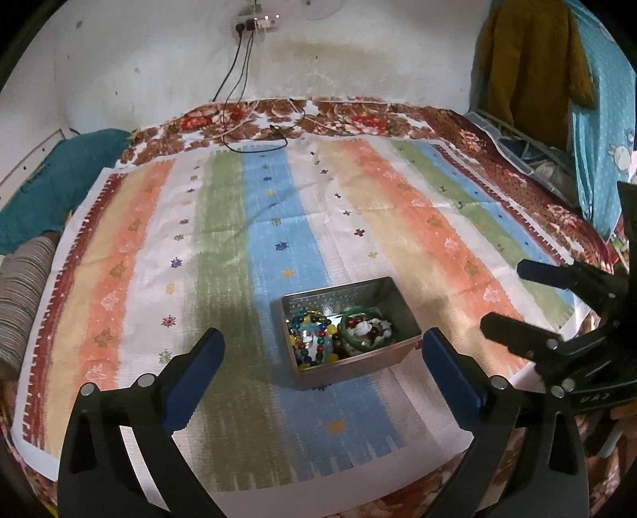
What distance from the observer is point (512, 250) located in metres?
0.455

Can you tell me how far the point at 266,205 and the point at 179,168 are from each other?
341 mm

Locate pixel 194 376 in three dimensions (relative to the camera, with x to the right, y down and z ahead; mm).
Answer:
(-50, 44, 78)

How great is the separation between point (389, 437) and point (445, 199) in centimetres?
55.7

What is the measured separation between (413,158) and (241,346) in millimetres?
740

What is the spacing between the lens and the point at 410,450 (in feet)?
0.625

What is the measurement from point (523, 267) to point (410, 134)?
0.882m

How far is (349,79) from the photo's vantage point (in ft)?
2.778

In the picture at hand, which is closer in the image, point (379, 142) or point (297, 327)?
point (297, 327)

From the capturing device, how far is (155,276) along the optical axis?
1.094 feet

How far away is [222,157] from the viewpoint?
2.027ft

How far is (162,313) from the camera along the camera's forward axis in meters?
0.293

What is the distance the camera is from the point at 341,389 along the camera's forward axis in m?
0.255

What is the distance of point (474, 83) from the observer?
2.917 feet

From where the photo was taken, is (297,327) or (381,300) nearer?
(297,327)

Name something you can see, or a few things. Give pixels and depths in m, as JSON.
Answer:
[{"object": "floral bedspread", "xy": [350, 116], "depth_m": 0.845}]

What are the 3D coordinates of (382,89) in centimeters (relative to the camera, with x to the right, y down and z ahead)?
(28.0, -80.6, 91.1)

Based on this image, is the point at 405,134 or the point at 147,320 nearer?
the point at 147,320
